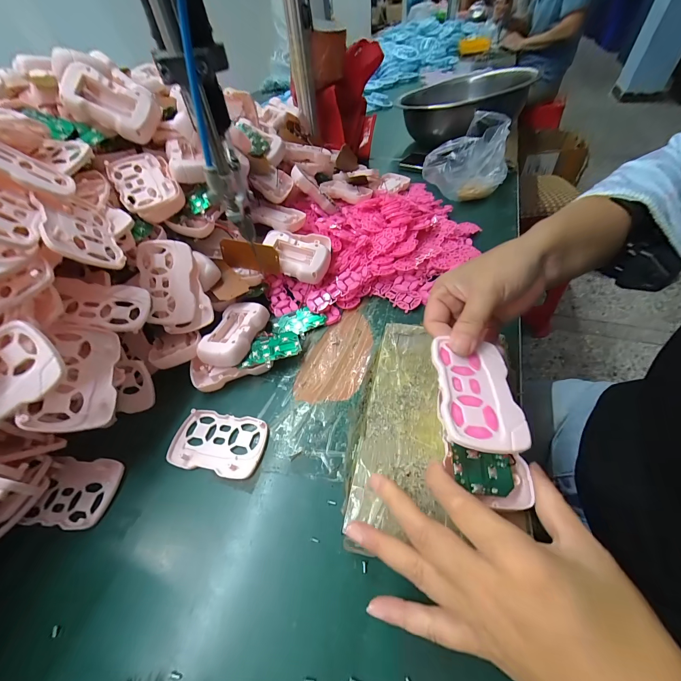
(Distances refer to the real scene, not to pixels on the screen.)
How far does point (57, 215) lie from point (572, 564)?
1.357 ft

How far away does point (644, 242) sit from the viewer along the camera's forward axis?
0.847 ft

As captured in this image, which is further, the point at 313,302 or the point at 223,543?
the point at 313,302

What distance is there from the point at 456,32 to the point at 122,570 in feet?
7.033

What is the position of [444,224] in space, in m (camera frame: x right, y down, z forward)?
(0.158, -0.175, 0.444)

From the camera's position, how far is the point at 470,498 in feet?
0.557

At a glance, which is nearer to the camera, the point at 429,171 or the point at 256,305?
the point at 256,305

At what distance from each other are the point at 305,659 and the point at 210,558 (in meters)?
0.092

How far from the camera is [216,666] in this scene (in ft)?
0.601

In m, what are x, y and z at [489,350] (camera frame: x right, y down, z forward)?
(0.116, 0.008, 0.229)

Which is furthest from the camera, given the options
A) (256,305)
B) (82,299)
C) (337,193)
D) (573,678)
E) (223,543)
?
(337,193)

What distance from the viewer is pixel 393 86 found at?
3.854 feet

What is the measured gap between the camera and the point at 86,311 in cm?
26.1

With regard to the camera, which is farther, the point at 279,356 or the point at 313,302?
the point at 313,302

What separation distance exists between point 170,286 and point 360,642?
1.119 ft

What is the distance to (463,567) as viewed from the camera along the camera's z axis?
0.156 m

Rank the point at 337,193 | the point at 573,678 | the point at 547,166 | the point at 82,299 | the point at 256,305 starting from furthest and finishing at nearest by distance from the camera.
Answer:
1. the point at 547,166
2. the point at 337,193
3. the point at 256,305
4. the point at 82,299
5. the point at 573,678

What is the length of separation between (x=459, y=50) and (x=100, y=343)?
69.44 inches

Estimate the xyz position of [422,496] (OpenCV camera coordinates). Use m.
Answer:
(0.059, 0.112, 0.210)

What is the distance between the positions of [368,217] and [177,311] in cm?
30.2

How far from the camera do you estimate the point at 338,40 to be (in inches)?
19.19

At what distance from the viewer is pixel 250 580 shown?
20.9 cm

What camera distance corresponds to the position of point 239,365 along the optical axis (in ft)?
1.012
